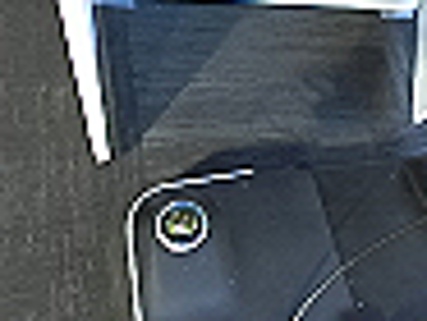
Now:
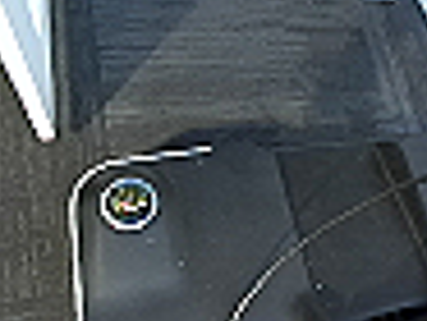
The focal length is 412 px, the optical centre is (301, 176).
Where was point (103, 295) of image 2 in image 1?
[161, 314]
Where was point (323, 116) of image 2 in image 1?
[348, 135]
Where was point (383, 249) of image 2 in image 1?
[419, 267]
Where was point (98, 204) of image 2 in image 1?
[154, 226]
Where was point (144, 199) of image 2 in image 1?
[195, 221]
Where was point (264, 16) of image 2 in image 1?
[289, 38]
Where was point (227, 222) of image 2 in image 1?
[272, 242]
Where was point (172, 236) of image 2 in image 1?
[222, 256]
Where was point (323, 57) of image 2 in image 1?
[346, 77]
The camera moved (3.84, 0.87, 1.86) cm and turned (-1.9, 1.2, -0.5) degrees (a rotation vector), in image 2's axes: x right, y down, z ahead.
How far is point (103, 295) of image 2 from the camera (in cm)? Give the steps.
Match in image 1: (161, 314)
Lens distortion: small
Without the rotation = (161, 314) rotated by (1.9, -1.2, 0.5) degrees = (152, 299)
Parallax in x = 152 - 103 = 49 px
Pixels from centre = 152 - 301 = -149 px
Depth = (focal length * move right - pixels from centre * move ahead) / parallax = (412 * 3.84 - (-149) * 1.86) / 49 = (1582.08 - (-277.14)) / 49 = 1859.22 / 49 = 37.9 cm
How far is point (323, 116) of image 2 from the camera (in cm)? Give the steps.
Match in image 1: (348, 135)
Lens distortion: small
Without the rotation = (348, 135) rotated by (1.9, -1.2, 0.5) degrees = (340, 122)
Parallax in x = 340 - 323 = 17 px
Pixels from centre = 340 - 301 = 39 px
Depth = (focal length * move right - pixels from centre * move ahead) / parallax = (412 * 3.84 - 39 * 1.86) / 17 = (1582.08 - 72.54) / 17 = 1509.54 / 17 = 88.8 cm
